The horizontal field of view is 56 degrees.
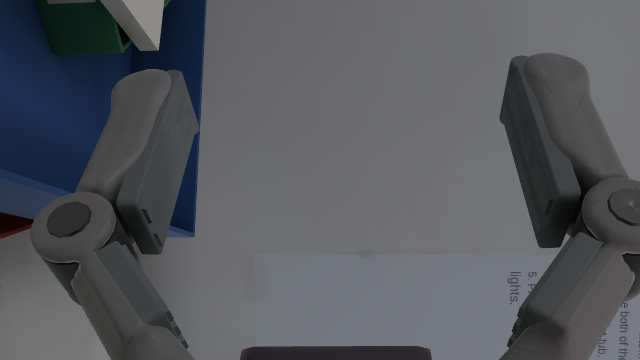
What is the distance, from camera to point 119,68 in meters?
0.290

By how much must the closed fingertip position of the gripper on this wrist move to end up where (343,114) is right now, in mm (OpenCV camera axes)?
(11, -28, 280)

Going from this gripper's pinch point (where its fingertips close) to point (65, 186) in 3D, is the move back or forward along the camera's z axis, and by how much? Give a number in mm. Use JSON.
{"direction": "forward", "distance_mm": 121}

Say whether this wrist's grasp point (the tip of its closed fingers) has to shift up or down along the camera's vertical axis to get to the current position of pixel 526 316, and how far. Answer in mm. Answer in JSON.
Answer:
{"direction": "down", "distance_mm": 33}

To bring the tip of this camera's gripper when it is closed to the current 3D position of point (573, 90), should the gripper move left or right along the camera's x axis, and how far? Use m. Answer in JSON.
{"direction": "right", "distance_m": 0.039}

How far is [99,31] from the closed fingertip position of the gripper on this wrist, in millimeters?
141

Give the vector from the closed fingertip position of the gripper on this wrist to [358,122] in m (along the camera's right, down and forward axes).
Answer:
(0.020, -0.023, 0.279)

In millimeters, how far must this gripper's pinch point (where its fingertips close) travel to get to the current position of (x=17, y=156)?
141

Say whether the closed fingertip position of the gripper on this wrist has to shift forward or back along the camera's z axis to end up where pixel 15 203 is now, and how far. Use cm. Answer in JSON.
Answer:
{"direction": "forward", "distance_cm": 6.3}

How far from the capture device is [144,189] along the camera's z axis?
99 millimetres

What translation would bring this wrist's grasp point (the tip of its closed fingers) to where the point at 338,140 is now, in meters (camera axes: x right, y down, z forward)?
(0.007, -0.011, 0.282)

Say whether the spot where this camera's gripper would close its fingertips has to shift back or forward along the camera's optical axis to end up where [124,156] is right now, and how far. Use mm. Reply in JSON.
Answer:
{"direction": "back", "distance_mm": 17}

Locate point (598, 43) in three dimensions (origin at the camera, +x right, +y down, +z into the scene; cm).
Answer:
(17.4, -8.5, 37.7)

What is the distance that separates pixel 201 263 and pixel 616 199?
36.1 centimetres

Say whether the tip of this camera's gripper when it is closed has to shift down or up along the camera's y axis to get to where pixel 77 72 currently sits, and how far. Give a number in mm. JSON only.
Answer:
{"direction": "up", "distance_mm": 29}

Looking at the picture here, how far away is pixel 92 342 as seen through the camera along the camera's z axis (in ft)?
1.149

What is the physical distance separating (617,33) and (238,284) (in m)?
0.295

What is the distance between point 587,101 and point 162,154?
7.4 centimetres

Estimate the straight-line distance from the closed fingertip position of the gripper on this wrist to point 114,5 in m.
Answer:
0.130

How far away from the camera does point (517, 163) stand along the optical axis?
0.110m
